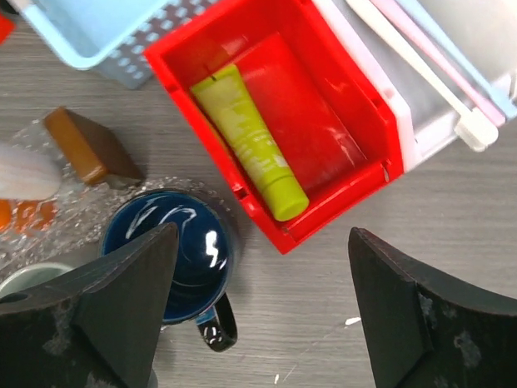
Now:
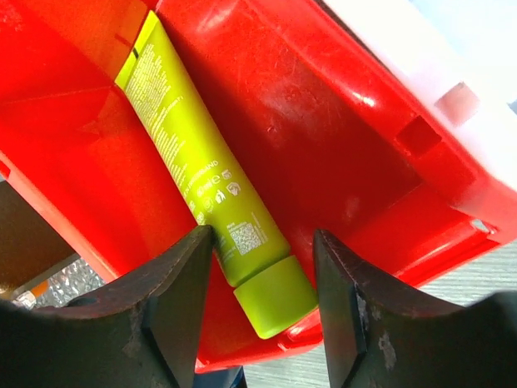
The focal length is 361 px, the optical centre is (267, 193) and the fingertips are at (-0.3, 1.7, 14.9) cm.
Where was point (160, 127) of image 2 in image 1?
[232, 111]
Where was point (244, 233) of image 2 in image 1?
[280, 160]
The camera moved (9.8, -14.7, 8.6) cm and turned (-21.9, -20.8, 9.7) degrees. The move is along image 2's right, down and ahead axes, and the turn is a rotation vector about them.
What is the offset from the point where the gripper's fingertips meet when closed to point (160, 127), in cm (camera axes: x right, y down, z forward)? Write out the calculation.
In image 1: (232, 111)
Lens distortion: small
Without the rotation = (232, 111) rotated by (21.9, 20.8, -9.7) degrees = (342, -66)
Disparity in y = -66 − 127 = -193 px
Pixels from centre = -66 − 193 = -259 px
Depth = (focal length × move down − pixels from centre × move ahead) / disparity = (361 × (-14.7) − (-259) × 8.6) / (-193) = (-5306.7 − (-2227.4)) / (-193) = -3079.3 / (-193) = 16.0 cm
Right of the camera = (x − centre x) × depth / focal length = (160 − 267) × 16.0 / 361 = -4.7 cm
Down from the camera = (y − centre y) × depth / focal length = (127 − 193) × 16.0 / 361 = -2.9 cm
From the fingertips = (right, down, depth) − fingertips = (-4.7, -2.9, 16.0) − (-0.3, 1.7, 14.9) = (-4.4, -4.6, 1.1) cm
Between the fingers? no
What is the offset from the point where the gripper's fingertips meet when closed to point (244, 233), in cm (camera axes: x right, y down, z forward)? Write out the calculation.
In image 1: (280, 160)
Lens distortion: small
Without the rotation = (280, 160) rotated by (21.9, 20.8, -9.7) degrees = (410, -18)
Disparity in y = -18 − 233 = -251 px
Pixels from centre = -18 − 193 = -211 px
Depth = (focal length × move down − pixels from centre × move ahead) / disparity = (361 × (-14.7) − (-211) × 8.6) / (-251) = (-5306.7 − (-1814.6)) / (-251) = -3492.1 / (-251) = 13.9 cm
Right of the camera = (x − centre x) × depth / focal length = (244 − 267) × 13.9 / 361 = -0.9 cm
Down from the camera = (y − centre y) × depth / focal length = (233 − 193) × 13.9 / 361 = 1.5 cm
From the fingertips = (right, down, depth) − fingertips = (-0.9, 1.5, 13.9) − (-0.3, 1.7, 14.9) = (-0.6, -0.2, -1.0) cm
Between the fingers? yes
